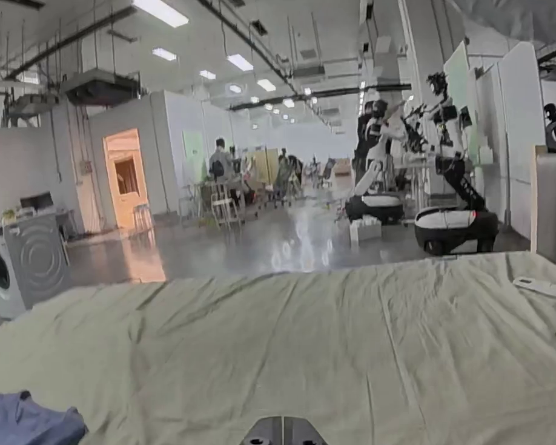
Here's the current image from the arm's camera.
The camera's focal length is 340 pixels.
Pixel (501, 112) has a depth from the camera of 3.00 m.
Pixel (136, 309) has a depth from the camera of 1.00 m.
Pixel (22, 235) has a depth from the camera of 2.27 m.
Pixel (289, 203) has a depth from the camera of 6.97 m.
